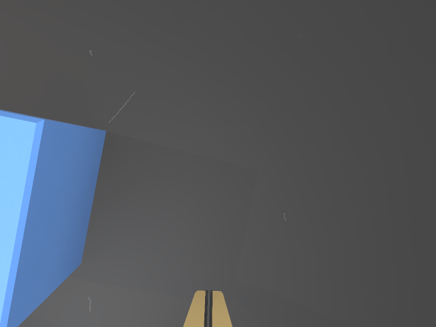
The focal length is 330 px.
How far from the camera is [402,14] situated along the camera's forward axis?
0.471ft

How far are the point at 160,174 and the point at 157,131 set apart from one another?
0.02m

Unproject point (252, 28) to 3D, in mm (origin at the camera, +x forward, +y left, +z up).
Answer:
(140, -15, 58)

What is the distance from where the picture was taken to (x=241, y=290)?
0.14 meters

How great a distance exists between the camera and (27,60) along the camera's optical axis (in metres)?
0.14

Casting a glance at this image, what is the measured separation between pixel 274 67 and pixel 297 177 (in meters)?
0.05

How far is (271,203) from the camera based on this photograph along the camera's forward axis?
0.14 meters

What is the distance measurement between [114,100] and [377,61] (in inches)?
4.57

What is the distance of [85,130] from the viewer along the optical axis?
11.2cm

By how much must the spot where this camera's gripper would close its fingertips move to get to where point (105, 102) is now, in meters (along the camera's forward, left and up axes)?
(0.008, 0.044, 0.078)

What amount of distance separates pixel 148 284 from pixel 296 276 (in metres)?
0.07

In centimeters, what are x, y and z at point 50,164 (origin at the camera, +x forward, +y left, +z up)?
(9.0, 4.6, 0.0)

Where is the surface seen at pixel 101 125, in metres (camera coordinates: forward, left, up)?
(0.138, 0.049, 0.016)

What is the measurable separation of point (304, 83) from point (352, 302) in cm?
10.2

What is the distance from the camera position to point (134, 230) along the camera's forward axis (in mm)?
141

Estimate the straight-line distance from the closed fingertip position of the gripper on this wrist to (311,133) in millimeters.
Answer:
81

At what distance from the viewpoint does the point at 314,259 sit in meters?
0.15

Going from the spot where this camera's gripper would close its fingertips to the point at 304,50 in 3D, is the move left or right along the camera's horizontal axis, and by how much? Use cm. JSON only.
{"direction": "right", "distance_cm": 4.1}

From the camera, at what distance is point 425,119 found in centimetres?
14.7

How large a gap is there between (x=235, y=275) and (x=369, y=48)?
0.12 m

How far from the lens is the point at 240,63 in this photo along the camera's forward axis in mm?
140
